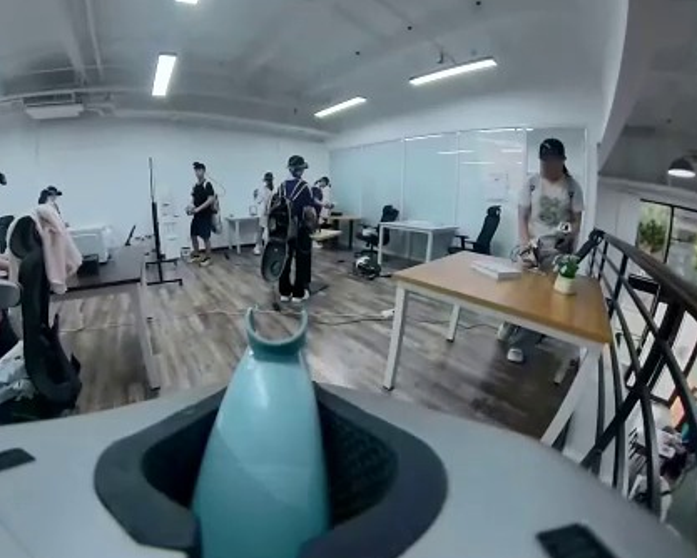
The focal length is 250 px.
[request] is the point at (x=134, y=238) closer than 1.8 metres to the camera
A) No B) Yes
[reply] A)
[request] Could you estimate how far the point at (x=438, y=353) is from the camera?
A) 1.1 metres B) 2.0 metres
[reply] B)
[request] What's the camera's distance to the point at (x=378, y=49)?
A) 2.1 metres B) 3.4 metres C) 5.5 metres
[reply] B)
